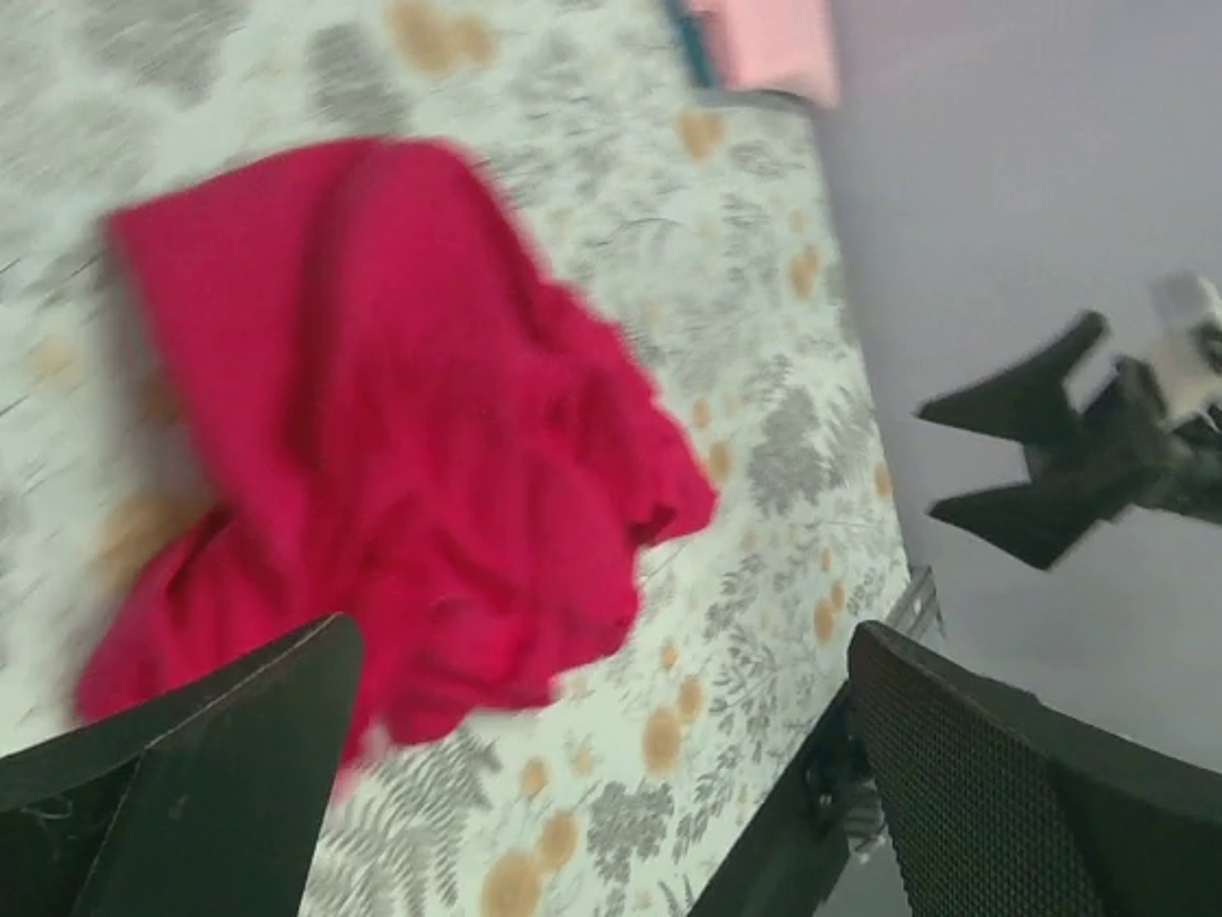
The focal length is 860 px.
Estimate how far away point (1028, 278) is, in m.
0.800
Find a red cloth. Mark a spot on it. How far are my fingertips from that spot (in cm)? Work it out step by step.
Where the fingertips would meet: pixel (596, 635), depth ≈ 14.9 cm
Red cloth: pixel (444, 459), depth ≈ 35.0 cm
Forward = object depth − fingertip depth = 35.0 − 14.9 = 20.1 cm
Right of the fingertips ≈ -6.4 cm
Down from the fingertips ≈ -4.7 cm
Straight-line distance = √(forward² + right² + down²) = √(20.1² + (-6.4)² + (-4.7)²) = 21.6 cm
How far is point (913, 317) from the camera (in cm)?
86.7
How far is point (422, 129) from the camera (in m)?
0.420
